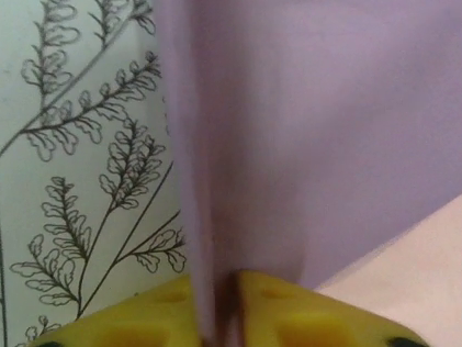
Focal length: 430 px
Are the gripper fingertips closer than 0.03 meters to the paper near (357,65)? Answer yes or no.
no
